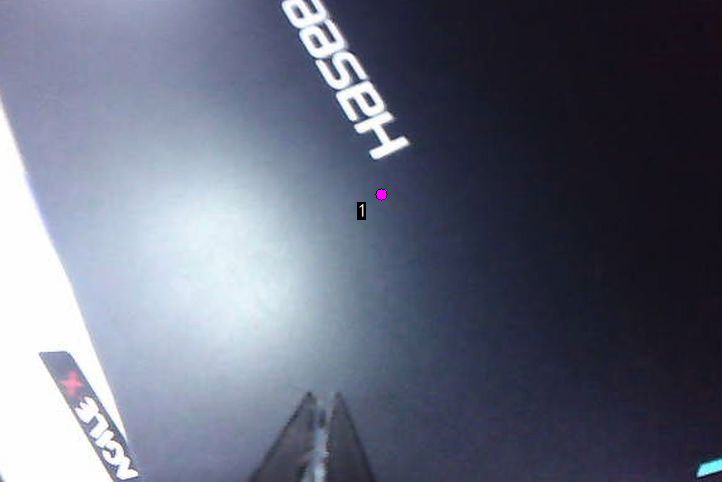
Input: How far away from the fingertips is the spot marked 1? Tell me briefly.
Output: 12 centimeters, roughly.
